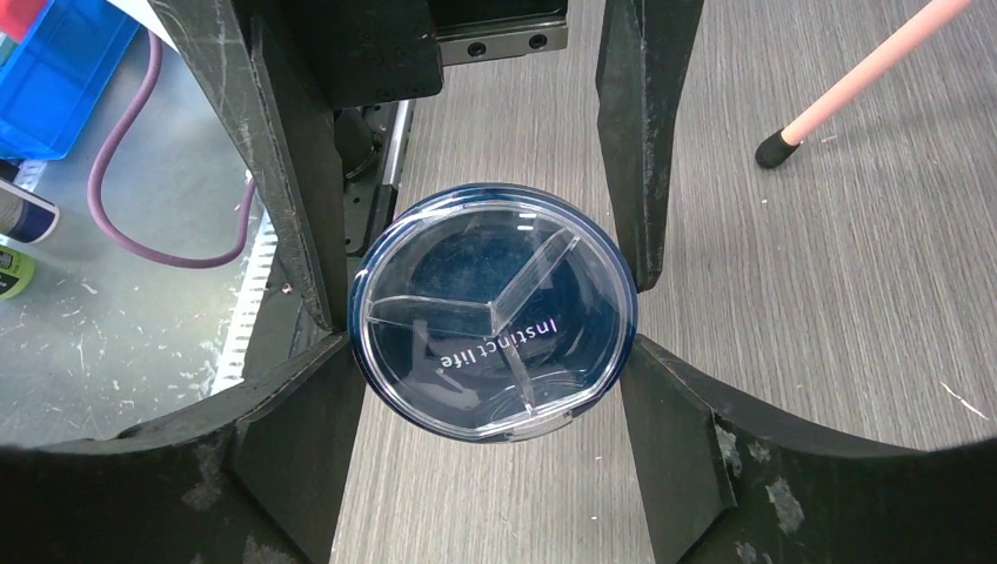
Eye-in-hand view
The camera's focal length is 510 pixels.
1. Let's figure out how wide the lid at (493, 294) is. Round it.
About 7 cm.
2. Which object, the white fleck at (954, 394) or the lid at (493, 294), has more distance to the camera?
The white fleck.
